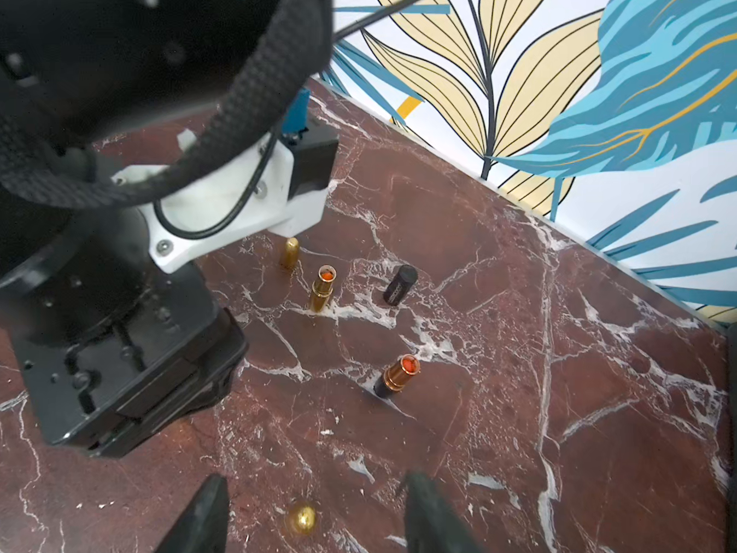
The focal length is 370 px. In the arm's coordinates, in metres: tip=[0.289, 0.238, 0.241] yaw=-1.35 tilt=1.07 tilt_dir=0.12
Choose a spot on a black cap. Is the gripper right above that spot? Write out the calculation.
Black cap: pixel (405, 277)
Going straight down, the gripper lands at: (258, 531)
Error right in the image ~ 0.122 m
Error up in the image ~ 0.198 m
Image right, in the arm's axes = (cos(yaw), sin(yaw)) = (cos(-1.35), sin(-1.35)) = (0.219, -0.976)
Image up, in the arm's axes = (-sin(yaw), cos(yaw)) = (0.976, 0.219)
Move = error right * image right + error up * image up = 0.122 * (0.219, -0.976) + 0.198 * (0.976, 0.219) = (0.220, -0.076) m
Goal = tip + move = (0.289, 0.238) + (0.220, -0.076) = (0.509, 0.162) m
Length of the move = sqrt(0.220**2 + (-0.076)**2) = 0.233 m
Lined up (within 0.02 m)? 0.233 >= 0.02, so no
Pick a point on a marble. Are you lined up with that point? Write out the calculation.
Marble: pixel (559, 416)
Going straight down, the gripper lands at: (258, 531)
Error right in the image ~ 0.291 m
Error up in the image ~ 0.096 m
Image right, in the arm's axes = (cos(yaw), sin(yaw)) = (cos(-1.35), sin(-1.35)) = (0.219, -0.976)
Image up, in the arm's axes = (-sin(yaw), cos(yaw)) = (0.976, 0.219)
Move = error right * image right + error up * image up = 0.291 * (0.219, -0.976) + 0.096 * (0.976, 0.219) = (0.157, -0.263) m
Goal = tip + move = (0.289, 0.238) + (0.157, -0.263) = (0.446, -0.025) m
Length of the move = sqrt(0.157**2 + (-0.263)**2) = 0.306 m
Lined up (within 0.02 m)? 0.306 >= 0.02, so no
